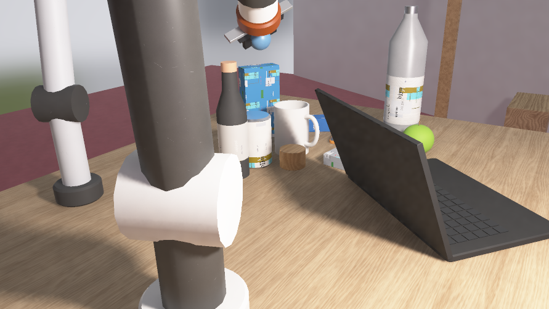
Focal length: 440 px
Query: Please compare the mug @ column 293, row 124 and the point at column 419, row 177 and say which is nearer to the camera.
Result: The point at column 419, row 177.
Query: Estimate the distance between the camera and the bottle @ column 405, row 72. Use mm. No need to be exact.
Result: 1011 millimetres.
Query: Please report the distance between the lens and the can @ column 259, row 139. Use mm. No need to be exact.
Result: 899 millimetres.
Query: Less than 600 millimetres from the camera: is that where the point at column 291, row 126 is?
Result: No.
